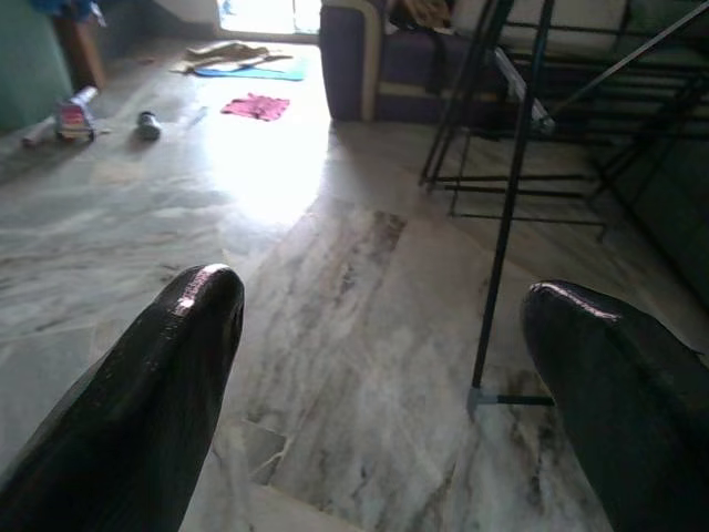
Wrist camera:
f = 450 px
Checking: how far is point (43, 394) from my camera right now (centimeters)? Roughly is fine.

86

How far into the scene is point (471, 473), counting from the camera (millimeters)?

809

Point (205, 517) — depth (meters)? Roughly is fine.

0.73

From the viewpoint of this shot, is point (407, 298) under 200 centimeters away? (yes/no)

yes

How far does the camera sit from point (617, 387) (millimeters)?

71

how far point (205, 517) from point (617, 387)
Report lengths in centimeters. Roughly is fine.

82

